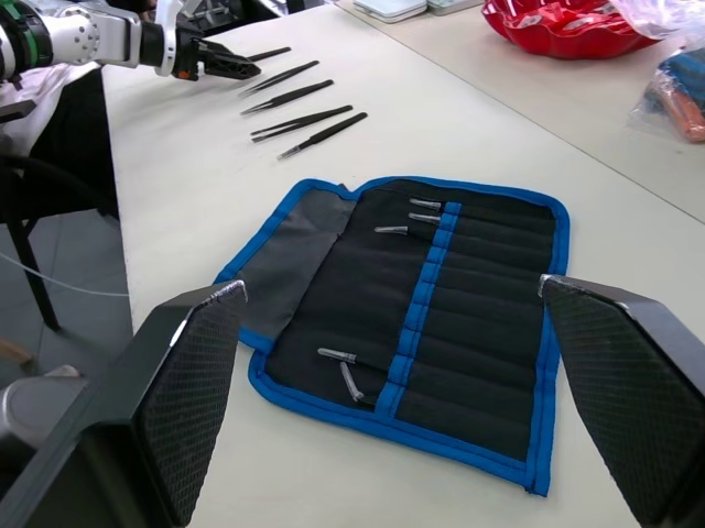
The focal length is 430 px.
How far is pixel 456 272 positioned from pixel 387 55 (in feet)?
1.265

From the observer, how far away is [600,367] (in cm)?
7.8

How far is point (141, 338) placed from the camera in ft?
0.223

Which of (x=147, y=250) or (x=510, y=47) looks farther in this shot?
(x=510, y=47)

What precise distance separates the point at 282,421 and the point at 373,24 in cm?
60.5

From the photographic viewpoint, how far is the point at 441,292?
0.274 m

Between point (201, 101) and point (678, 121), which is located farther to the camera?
point (201, 101)

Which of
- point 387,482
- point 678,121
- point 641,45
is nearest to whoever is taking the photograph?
point 387,482

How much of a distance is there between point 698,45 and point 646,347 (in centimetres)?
42.5

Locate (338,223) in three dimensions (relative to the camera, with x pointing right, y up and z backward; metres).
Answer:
(-0.011, 0.030, -0.332)

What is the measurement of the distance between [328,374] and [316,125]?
294 mm

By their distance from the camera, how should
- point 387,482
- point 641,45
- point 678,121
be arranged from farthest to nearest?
point 641,45 > point 678,121 > point 387,482

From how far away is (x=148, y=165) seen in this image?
1.436ft

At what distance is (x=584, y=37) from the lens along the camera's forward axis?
1.472 feet

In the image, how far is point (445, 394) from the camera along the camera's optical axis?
0.231 m

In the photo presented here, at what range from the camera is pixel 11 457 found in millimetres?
356

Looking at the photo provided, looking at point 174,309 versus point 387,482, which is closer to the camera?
point 174,309

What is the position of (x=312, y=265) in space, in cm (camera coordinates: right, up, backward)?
(-2.8, -0.2, -30.2)

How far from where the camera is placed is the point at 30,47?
0.415 metres

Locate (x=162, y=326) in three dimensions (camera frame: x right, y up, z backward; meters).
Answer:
(-0.031, -0.010, -0.070)

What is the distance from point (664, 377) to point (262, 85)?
54.7 centimetres

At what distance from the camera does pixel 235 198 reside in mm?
380

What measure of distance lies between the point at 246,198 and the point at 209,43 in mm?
272
